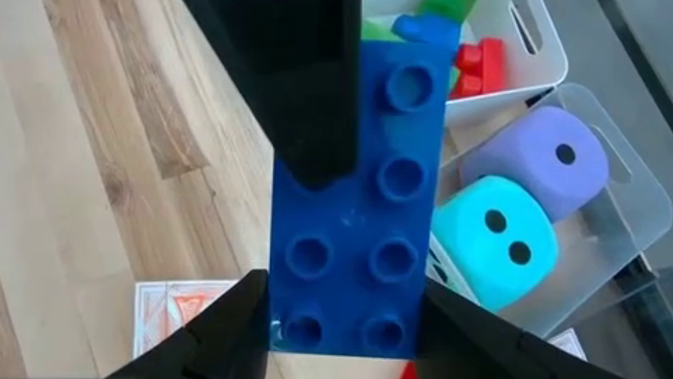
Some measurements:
Point (314, 185) sits 0.084 meters from the camera.
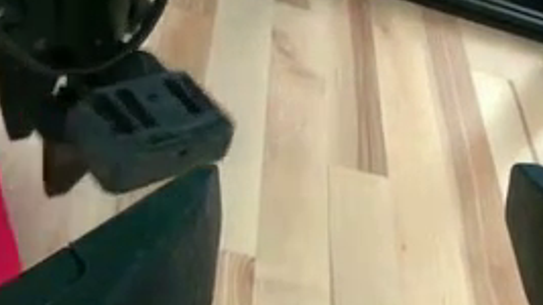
Point (444, 49) sits 0.562 meters from the camera.
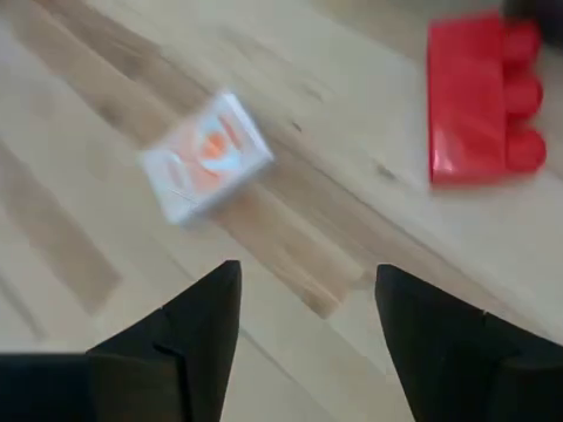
Point (42, 240) sits 0.346 meters from the camera.
